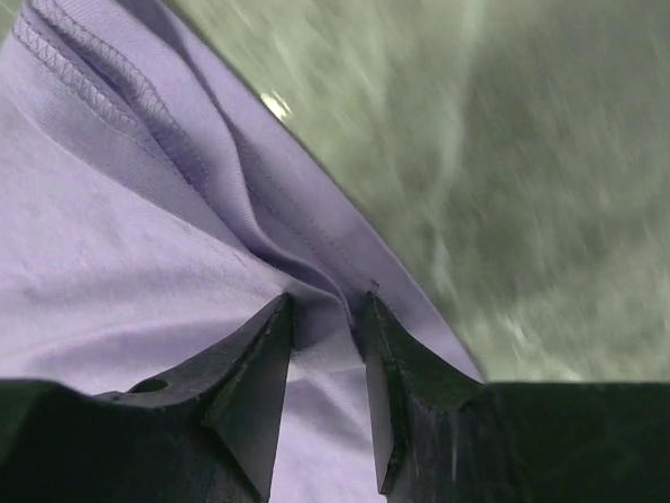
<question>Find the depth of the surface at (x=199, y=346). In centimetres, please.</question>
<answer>16.8 cm.</answer>
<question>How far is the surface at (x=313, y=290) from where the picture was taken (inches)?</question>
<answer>5.7 in.</answer>
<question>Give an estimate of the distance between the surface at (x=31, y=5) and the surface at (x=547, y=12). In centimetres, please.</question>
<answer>13.5 cm.</answer>
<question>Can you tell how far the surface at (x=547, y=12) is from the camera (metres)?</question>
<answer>0.106 m.</answer>
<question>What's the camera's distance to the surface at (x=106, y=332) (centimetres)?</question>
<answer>17.5 cm.</answer>
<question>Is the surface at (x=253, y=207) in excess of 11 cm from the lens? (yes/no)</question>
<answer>Yes.</answer>
